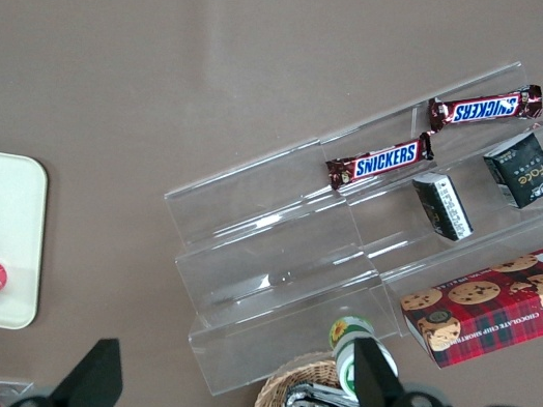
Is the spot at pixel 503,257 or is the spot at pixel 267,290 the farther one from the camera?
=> The spot at pixel 267,290
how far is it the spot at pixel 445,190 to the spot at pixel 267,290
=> Around 10.6 inches
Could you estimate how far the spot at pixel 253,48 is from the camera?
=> Around 21.7 inches
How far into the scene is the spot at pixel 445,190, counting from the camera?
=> Around 18.4 inches
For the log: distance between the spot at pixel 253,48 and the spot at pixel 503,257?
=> Around 16.2 inches
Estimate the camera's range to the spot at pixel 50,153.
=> Around 22.4 inches
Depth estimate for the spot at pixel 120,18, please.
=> Around 21.4 inches
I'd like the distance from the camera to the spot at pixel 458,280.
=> Around 18.9 inches
